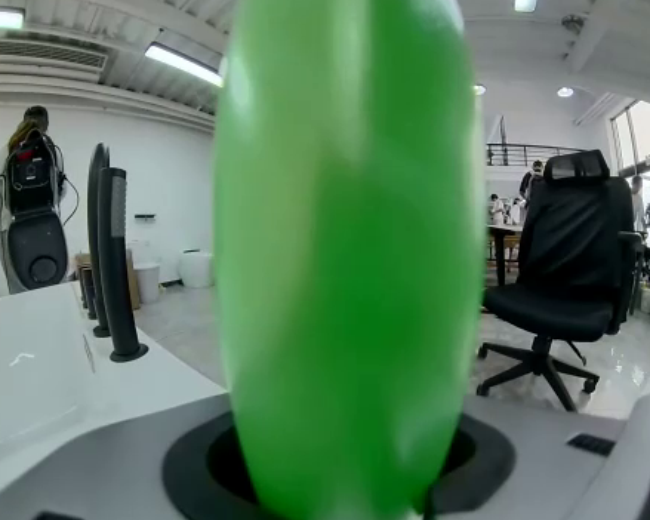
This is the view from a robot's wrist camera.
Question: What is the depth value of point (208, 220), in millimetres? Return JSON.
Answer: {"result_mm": 3398}

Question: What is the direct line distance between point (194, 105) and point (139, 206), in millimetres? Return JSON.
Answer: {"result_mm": 1812}

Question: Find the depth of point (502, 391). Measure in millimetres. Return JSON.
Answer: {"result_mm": 742}

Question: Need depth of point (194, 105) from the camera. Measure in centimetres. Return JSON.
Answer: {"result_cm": 292.2}

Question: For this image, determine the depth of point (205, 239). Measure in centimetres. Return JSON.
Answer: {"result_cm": 337.4}

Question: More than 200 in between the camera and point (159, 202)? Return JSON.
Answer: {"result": false}

